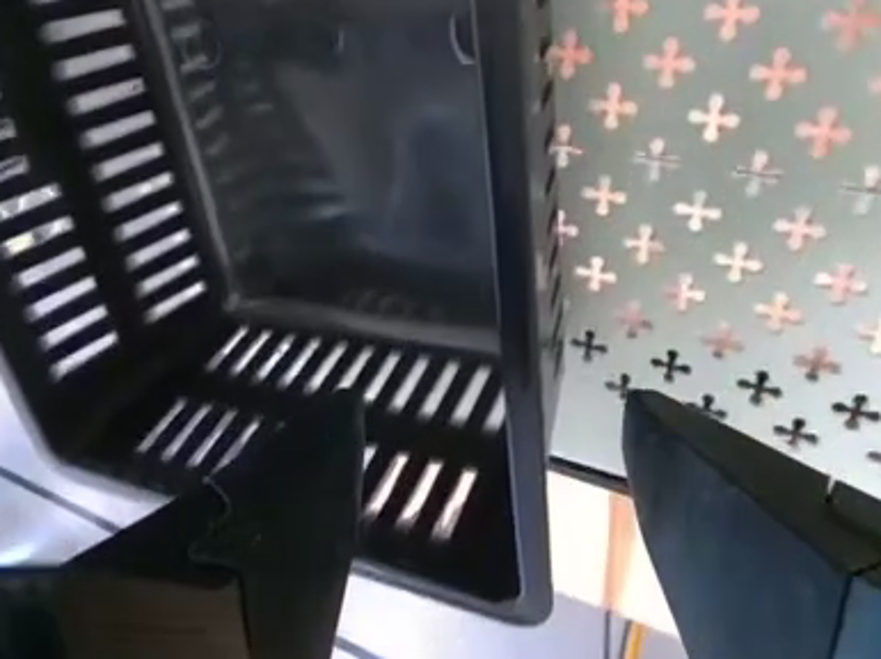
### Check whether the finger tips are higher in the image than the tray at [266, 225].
no

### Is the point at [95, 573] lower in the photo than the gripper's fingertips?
yes

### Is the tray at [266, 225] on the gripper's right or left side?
left

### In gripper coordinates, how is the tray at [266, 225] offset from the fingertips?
9.0 centimeters to the left, 3.2 centimeters down, 25.1 centimeters forward

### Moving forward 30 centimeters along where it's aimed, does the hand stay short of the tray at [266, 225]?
no

